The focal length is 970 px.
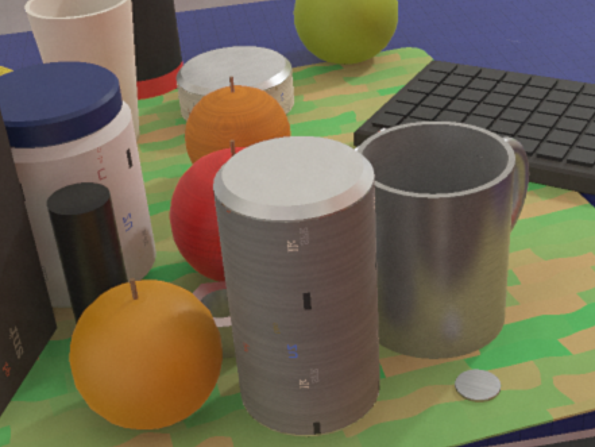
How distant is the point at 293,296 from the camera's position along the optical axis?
391mm

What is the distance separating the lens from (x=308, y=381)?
0.415 m

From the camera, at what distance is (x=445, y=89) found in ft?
2.291

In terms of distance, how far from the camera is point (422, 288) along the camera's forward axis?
17.95 inches

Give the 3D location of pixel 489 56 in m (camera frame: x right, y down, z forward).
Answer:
(0.154, -0.134, 0.790)

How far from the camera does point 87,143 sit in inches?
19.14

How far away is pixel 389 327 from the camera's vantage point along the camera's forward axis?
478 mm

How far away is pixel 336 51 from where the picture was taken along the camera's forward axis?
2.494 feet

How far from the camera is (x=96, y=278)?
1.583ft

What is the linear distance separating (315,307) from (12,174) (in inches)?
6.66

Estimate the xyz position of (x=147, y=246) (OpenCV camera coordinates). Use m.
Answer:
(-0.084, 0.013, 0.544)
